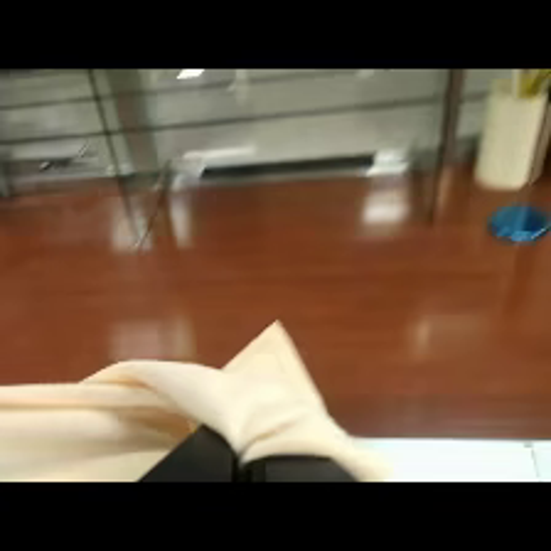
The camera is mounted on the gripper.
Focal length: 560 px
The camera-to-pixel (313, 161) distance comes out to 123 cm.
